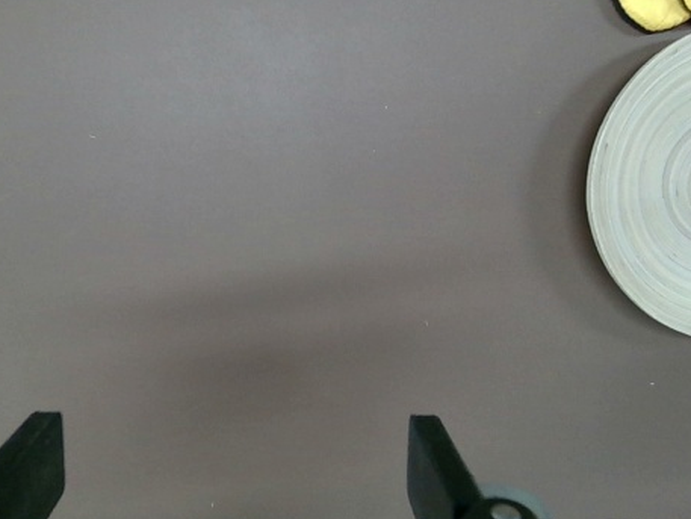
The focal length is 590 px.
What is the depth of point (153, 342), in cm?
57.3
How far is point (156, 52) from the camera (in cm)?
54.9
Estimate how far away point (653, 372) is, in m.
0.580
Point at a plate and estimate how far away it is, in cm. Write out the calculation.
Pixel: (672, 159)
Endpoints: (670, 44), (670, 326)
Apparent size = 326 − 44 = 282 px
Real size ≈ 26.5 cm
Depth = focal length × real size / apparent size = 590 × 26.5 / 282 = 55.4 cm
